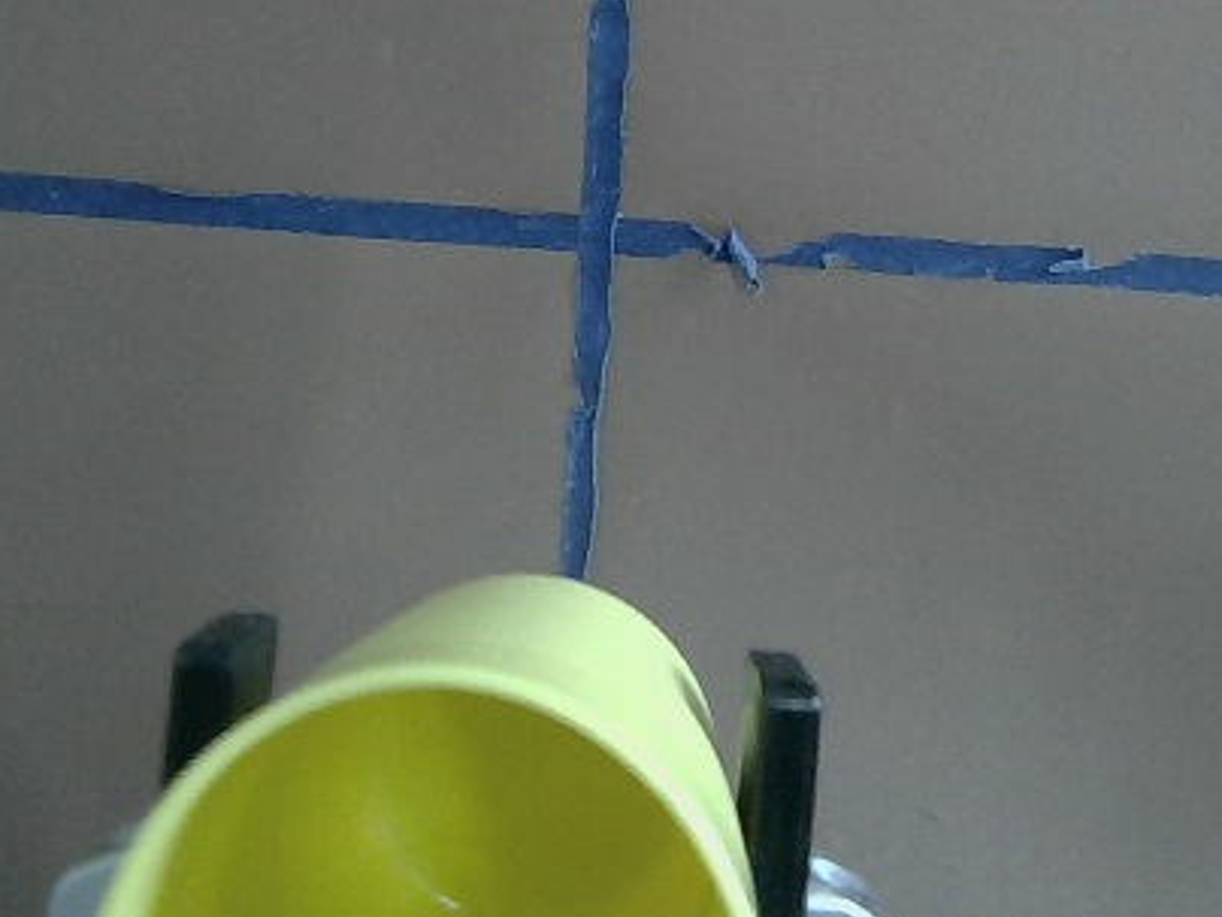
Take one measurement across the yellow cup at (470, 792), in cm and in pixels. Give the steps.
Physical span: about 6.7 cm
Opposite edges: (167, 792), (727, 792)
Span in pixels = 727 - 167 = 560 px
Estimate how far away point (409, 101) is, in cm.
34.4
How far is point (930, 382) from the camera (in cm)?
36.7
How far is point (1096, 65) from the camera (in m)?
0.347
